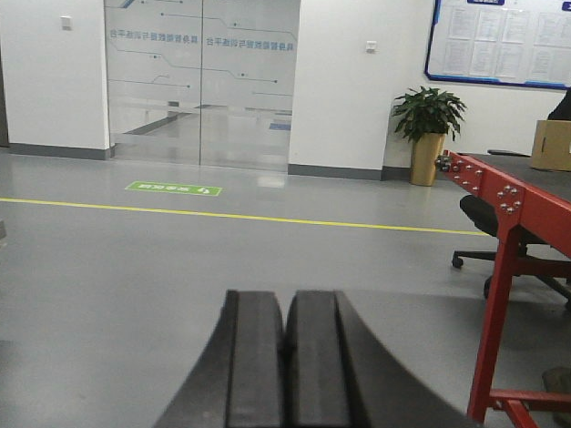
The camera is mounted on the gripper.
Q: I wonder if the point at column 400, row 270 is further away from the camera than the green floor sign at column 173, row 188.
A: no
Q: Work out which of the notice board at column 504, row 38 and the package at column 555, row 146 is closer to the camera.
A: the package
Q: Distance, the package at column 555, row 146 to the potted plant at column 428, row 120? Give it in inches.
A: 119.5 in
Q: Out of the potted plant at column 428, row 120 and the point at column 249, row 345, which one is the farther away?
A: the potted plant at column 428, row 120
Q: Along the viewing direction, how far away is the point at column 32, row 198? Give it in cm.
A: 330.8 cm
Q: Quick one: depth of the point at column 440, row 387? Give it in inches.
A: 62.3 in
